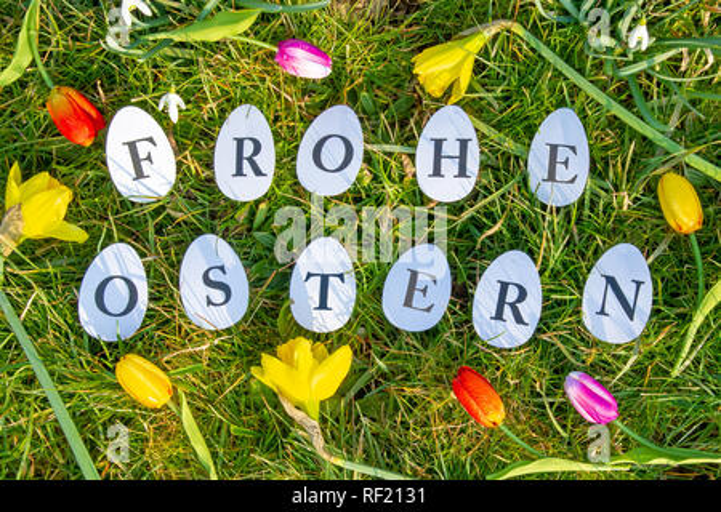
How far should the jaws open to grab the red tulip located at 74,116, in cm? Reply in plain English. For the red tulip located at 74,116, the width is 3.1 cm.
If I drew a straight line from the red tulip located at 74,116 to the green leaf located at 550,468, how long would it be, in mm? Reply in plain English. Straight-line distance, the red tulip located at 74,116 to the green leaf located at 550,468: 445 mm.
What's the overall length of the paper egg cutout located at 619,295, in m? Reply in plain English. At full length, the paper egg cutout located at 619,295 measures close to 0.076 m.
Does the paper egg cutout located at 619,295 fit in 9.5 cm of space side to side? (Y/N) Y.
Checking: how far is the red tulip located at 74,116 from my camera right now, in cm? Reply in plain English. The red tulip located at 74,116 appears at a camera distance of 75.4 cm.
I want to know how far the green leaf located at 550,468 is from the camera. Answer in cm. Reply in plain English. The green leaf located at 550,468 appears at a camera distance of 75.6 cm.
